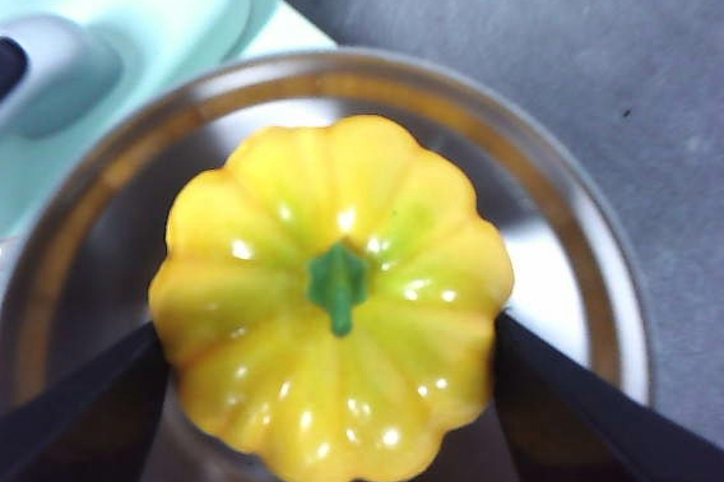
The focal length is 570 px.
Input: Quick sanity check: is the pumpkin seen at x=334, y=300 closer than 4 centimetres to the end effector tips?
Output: Yes.
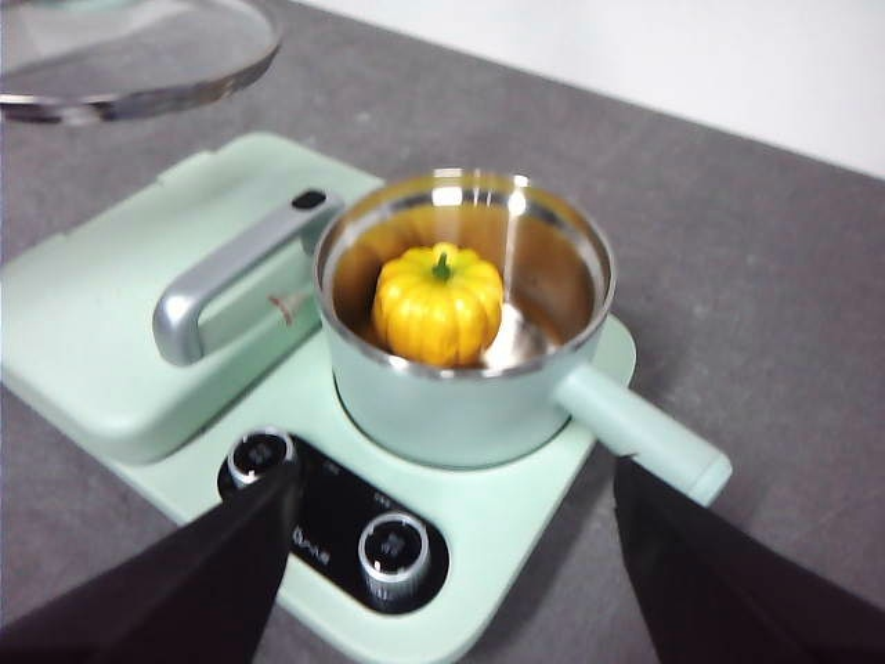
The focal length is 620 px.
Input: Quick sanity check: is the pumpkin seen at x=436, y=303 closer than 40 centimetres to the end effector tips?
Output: Yes.
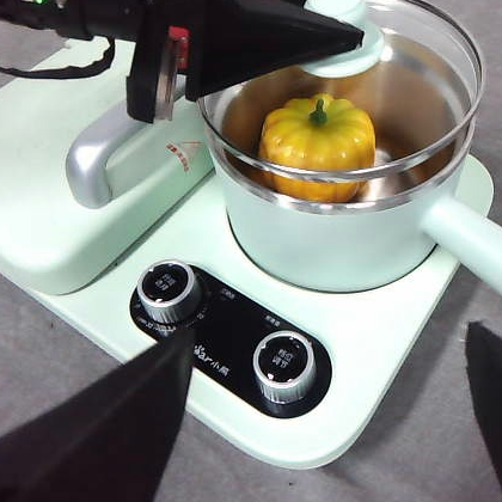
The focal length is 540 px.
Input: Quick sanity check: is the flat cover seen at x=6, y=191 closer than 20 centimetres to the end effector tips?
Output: No.
